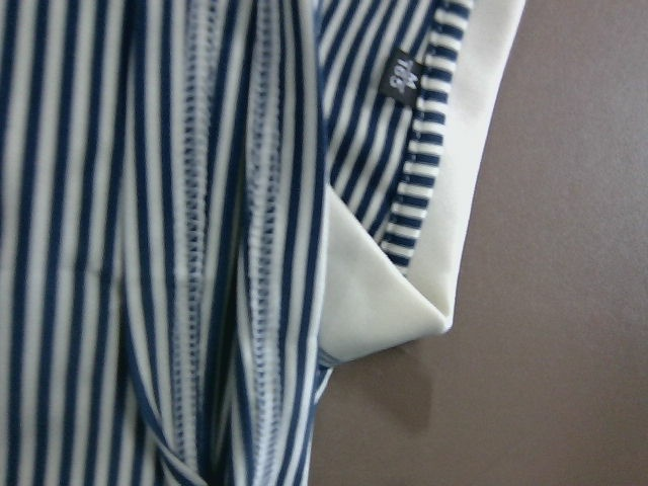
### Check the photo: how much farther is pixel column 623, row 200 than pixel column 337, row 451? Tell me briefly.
Something like 1 inch.

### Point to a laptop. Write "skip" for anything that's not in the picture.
skip

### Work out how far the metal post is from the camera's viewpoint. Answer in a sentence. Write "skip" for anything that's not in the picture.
skip

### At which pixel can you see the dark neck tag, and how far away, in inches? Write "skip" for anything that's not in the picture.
column 405, row 78, 6 inches

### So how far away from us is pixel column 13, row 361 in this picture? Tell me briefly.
Somewhere near 5 inches.

